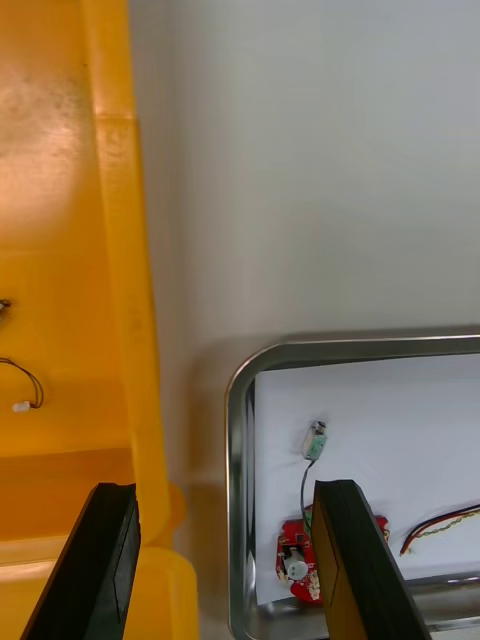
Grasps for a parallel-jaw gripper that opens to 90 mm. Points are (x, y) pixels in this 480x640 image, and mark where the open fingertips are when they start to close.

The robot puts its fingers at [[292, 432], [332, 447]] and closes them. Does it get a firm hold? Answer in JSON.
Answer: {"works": true}

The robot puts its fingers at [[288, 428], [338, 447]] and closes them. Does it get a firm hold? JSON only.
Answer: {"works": true}

